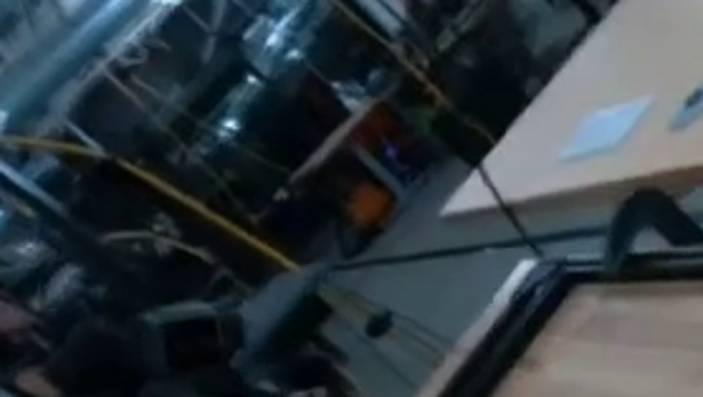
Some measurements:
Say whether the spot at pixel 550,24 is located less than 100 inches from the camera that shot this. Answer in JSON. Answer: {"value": false}
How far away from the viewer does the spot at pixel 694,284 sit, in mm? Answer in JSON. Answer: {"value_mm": 612}
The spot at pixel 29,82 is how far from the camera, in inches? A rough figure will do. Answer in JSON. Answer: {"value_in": 205}
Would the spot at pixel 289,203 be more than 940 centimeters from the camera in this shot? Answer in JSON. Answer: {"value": false}
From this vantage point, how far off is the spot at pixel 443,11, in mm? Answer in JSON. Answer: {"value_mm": 4958}
